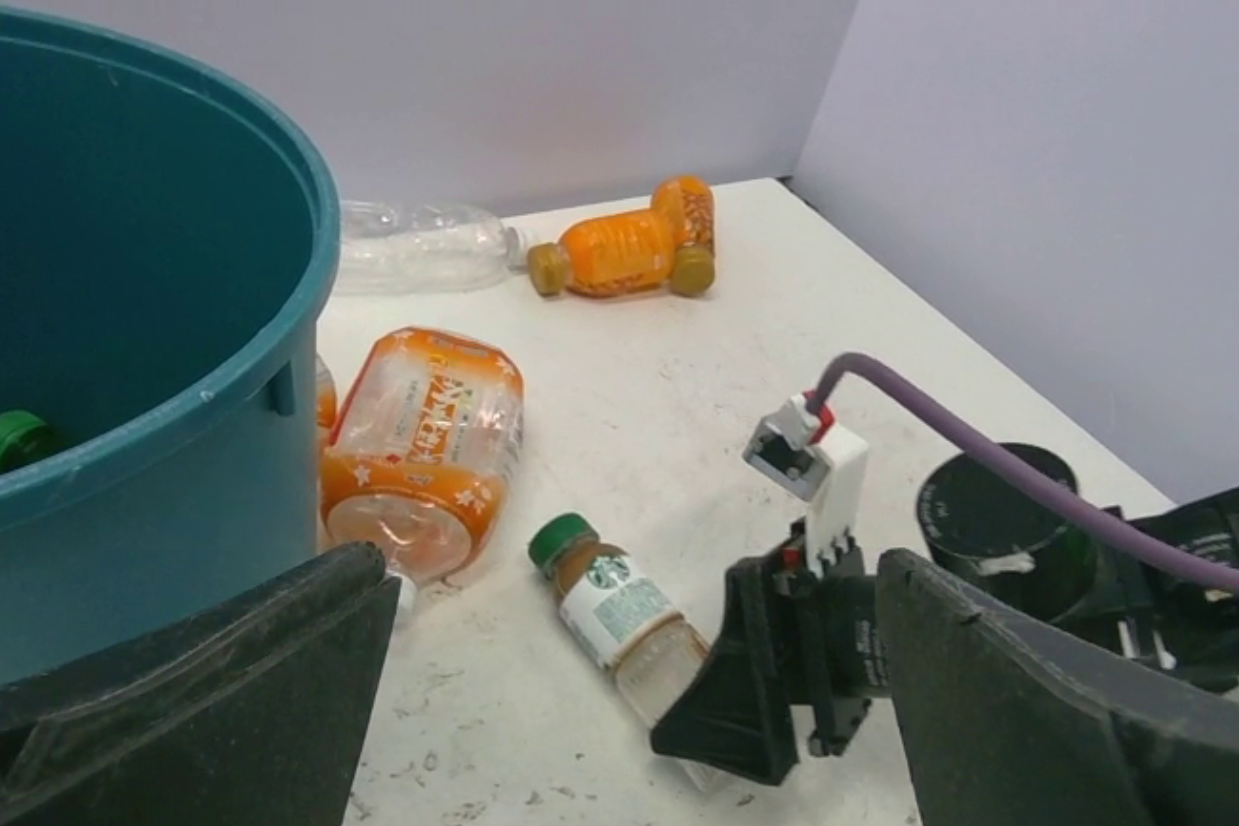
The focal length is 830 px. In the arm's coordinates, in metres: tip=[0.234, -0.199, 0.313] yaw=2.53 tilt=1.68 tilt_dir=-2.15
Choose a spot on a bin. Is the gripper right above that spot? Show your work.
Bin: at (98, 218)
Spot straight below the gripper: below the image
Gap right in the image ≈ -0.211 m
Gap up in the image ≈ 0.214 m
Image right, in the arm's axes = (cos(yaw), sin(yaw)) = (cos(2.53), sin(2.53)) = (-0.819, 0.574)
Image up, in the arm's axes = (-sin(yaw), cos(yaw)) = (-0.574, -0.819)
Move = gap right * image right + gap up * image up = -0.211 * (-0.819, 0.574) + 0.214 * (-0.574, -0.819) = (0.050, -0.296) m
Target = tip + move = (0.234, -0.199) + (0.050, -0.296) = (0.284, -0.495) m
Distance to move = sqrt(0.050^2 + (-0.296)^2) = 0.300 m
Lined up (within 0.02 m)? 0.300 >= 0.02, so no
